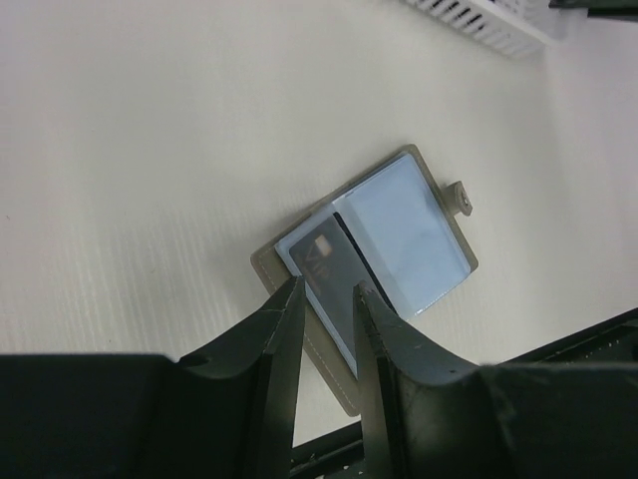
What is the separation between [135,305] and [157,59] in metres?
0.138

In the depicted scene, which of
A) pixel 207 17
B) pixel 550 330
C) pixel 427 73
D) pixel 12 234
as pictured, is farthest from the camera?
pixel 550 330

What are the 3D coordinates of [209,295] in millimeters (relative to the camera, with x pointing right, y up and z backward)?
(-66, -32, -225)

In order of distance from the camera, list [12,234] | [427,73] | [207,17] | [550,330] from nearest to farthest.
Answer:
1. [12,234]
2. [207,17]
3. [427,73]
4. [550,330]

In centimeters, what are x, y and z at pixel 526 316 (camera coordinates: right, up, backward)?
(16.5, -6.2, -31.4)

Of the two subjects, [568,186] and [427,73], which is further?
[568,186]

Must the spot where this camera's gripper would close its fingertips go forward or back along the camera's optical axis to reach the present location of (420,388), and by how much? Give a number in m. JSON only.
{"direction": "back", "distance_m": 0.108}

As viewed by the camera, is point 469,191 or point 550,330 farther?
point 550,330

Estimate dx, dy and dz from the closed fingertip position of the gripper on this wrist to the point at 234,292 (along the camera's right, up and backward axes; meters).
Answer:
(-0.054, -0.012, -0.081)

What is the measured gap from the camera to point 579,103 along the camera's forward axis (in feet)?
1.119

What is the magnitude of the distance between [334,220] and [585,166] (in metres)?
0.256

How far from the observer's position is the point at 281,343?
86 millimetres

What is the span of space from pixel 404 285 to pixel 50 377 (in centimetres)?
23.8

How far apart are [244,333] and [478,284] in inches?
9.71

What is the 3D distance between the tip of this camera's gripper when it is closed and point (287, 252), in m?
0.053

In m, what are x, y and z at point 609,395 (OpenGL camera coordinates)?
(0.023, -0.013, -0.032)

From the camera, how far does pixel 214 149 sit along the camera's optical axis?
0.228 m

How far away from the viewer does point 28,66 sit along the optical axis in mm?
196

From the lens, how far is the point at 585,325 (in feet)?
1.116

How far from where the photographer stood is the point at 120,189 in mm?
209

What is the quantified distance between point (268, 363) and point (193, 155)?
179 mm

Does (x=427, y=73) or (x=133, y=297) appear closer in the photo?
(x=133, y=297)

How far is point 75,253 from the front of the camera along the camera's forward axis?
20.1 cm

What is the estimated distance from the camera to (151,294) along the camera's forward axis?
0.702 ft

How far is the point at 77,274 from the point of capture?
201mm

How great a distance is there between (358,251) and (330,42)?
139 mm

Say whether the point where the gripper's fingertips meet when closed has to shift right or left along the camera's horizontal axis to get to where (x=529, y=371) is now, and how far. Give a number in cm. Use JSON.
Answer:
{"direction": "right", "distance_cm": 1.7}
